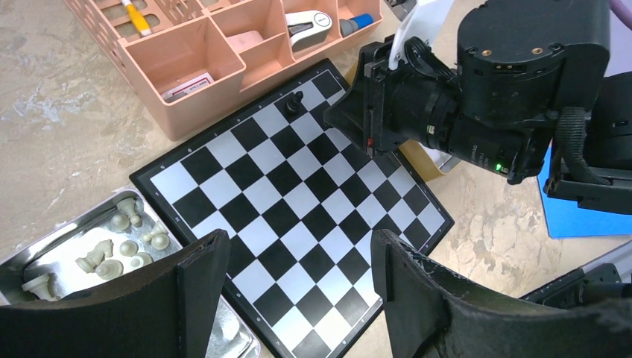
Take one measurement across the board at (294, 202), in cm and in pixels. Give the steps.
Real span ≈ 27.9 cm
Edges: (228, 117), (379, 311)
Span in pixels = sqrt((379 - 228)^2 + (311 - 117)^2) = 246 px
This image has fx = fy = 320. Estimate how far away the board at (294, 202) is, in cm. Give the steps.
Distance = focal length * real span / span in pixels = 320 * 27.9 / 246 = 36.3 cm
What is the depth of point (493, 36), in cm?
16.4
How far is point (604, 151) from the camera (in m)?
0.186
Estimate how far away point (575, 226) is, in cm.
54.6
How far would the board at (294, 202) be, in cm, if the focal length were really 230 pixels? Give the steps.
Distance = focal length * real span / span in pixels = 230 * 27.9 / 246 = 26.1 cm
